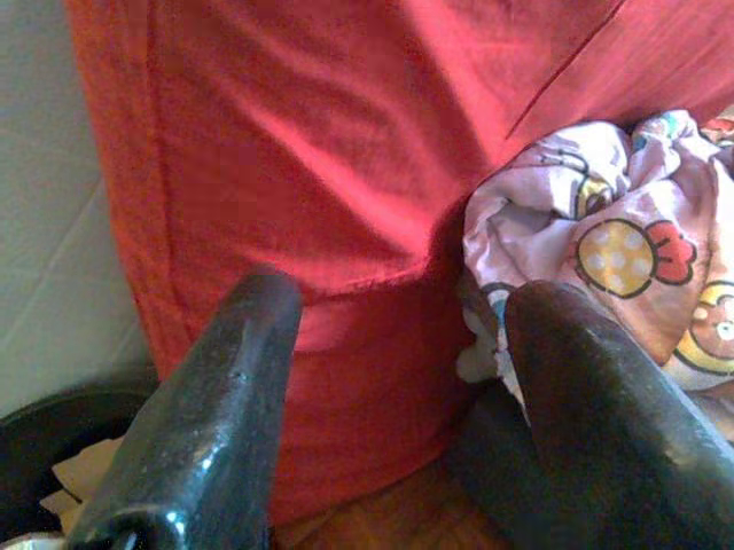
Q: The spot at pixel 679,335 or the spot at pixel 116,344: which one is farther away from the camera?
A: the spot at pixel 116,344
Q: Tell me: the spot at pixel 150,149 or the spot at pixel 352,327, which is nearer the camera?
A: the spot at pixel 150,149
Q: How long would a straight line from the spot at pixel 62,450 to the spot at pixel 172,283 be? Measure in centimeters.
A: 33.2 cm
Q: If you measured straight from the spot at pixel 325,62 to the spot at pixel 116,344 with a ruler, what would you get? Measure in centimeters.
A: 42.1 cm
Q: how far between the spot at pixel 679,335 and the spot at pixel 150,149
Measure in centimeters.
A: 38.3 cm
